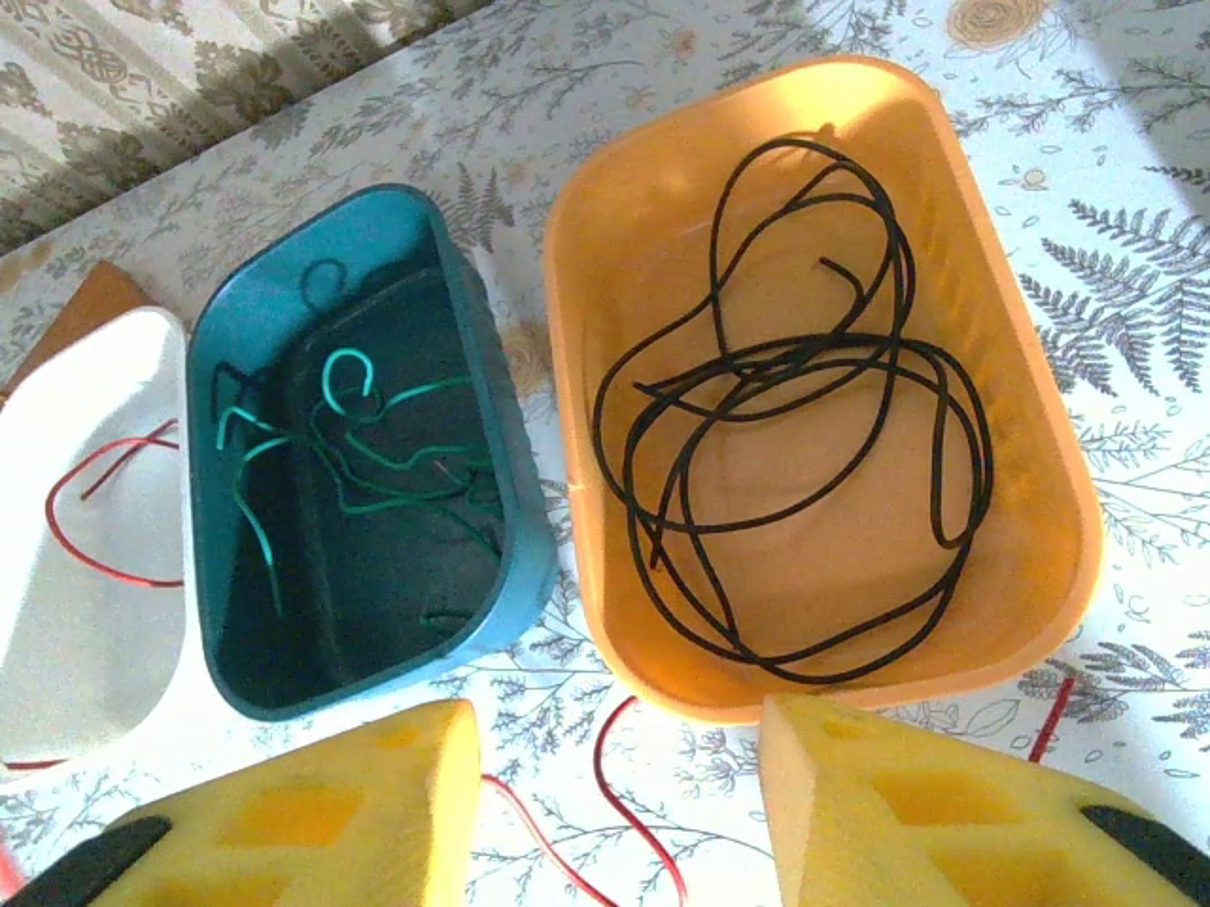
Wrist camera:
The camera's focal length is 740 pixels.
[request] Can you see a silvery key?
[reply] no
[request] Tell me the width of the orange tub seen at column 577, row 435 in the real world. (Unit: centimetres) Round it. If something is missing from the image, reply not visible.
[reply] 16 cm
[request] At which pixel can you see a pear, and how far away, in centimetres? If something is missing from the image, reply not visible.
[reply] not visible
